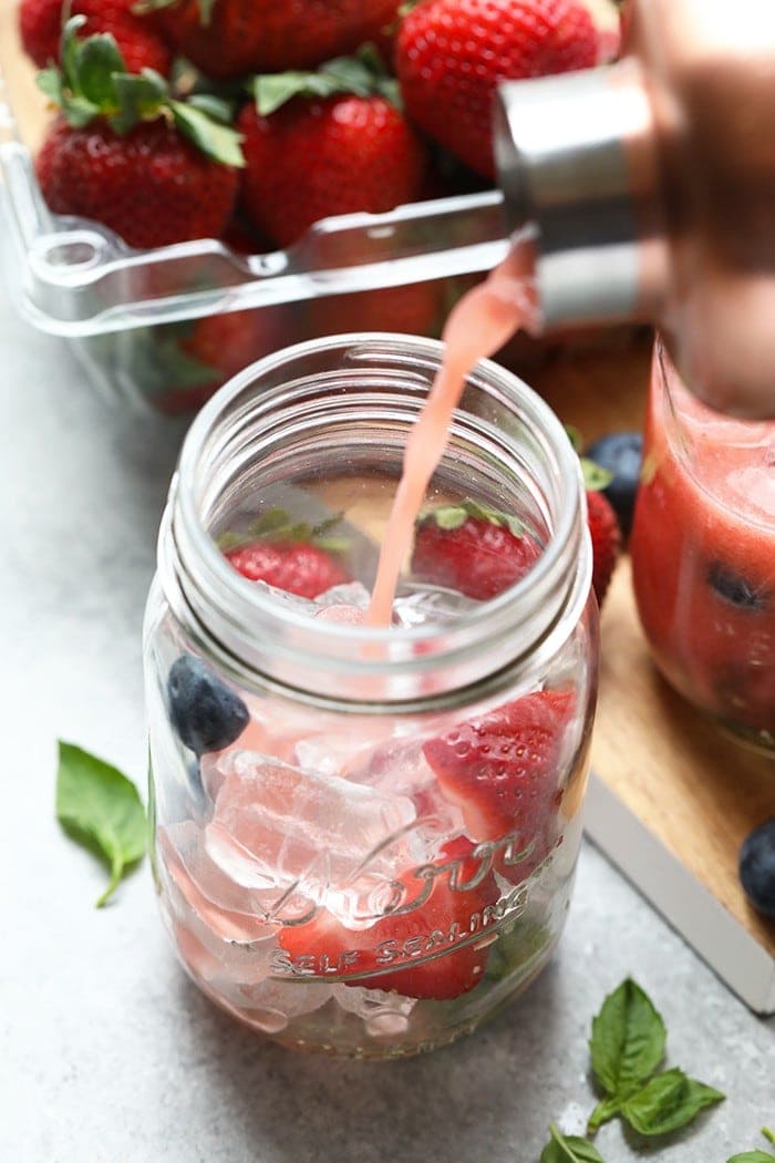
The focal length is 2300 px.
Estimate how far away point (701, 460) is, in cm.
38.6
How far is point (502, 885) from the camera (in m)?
0.360
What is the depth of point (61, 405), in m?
0.494
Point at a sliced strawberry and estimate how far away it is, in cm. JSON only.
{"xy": [409, 933], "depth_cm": 35.7}
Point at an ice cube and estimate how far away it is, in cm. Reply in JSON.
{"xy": [307, 837], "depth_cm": 35.1}
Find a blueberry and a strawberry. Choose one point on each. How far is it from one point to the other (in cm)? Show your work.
Blueberry: pixel (621, 470), depth ≈ 44.9 cm
Strawberry: pixel (133, 148), depth ≈ 44.2 cm
Difference across the image ≈ 11.3 cm
Depth difference = 44.9 - 44.2 = 0.7 cm
Distance = √(difference across the image² + depth difference²) = √(11.3² + 0.7²) = 11.3 cm
